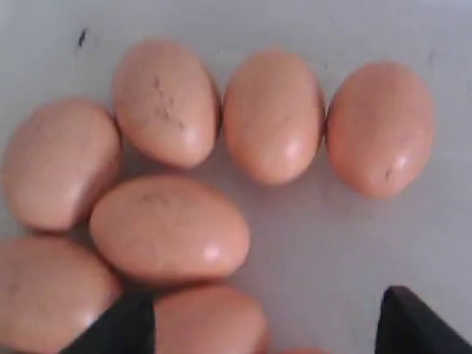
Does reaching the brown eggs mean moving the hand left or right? left
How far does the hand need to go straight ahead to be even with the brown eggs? 0.076 metres
